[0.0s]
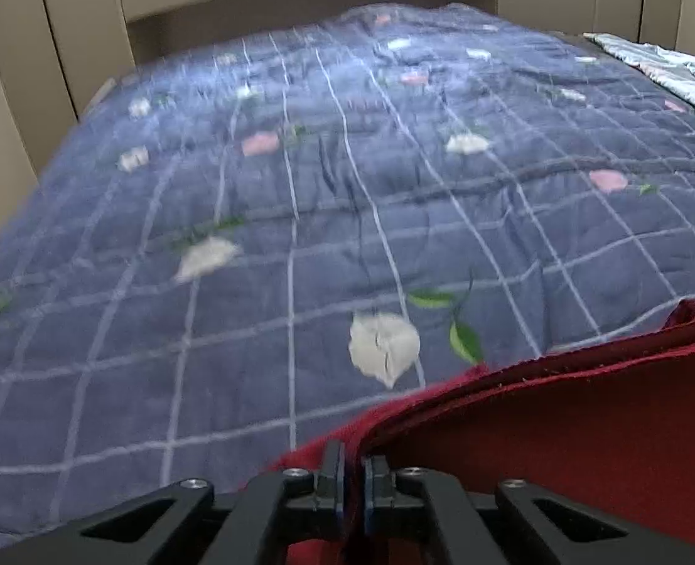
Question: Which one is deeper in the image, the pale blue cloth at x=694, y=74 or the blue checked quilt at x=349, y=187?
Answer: the pale blue cloth

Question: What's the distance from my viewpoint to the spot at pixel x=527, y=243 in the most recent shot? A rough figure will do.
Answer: about 32cm

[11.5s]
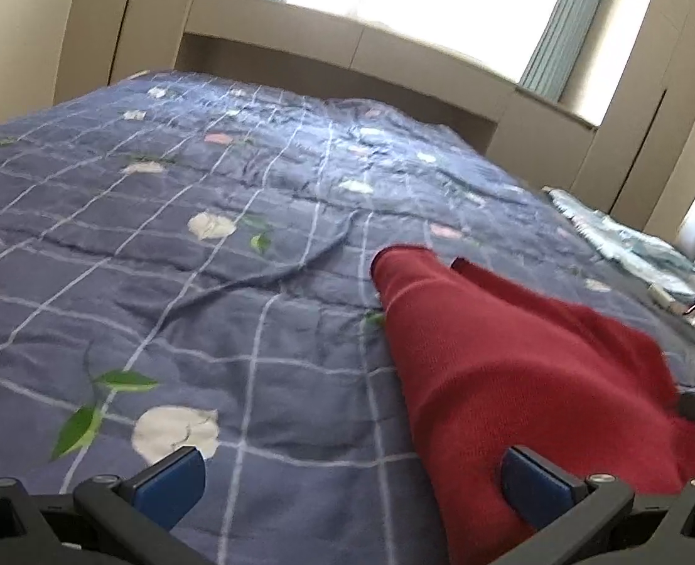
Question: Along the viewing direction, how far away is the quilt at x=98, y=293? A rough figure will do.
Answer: about 27cm

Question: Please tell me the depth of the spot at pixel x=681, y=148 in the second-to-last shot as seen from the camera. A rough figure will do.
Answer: about 44cm

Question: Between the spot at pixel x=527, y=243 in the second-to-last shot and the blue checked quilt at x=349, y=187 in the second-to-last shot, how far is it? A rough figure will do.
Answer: about 16cm

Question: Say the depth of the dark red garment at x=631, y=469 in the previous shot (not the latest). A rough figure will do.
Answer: about 16cm

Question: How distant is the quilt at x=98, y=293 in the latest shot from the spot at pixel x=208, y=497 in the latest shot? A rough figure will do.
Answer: about 16cm

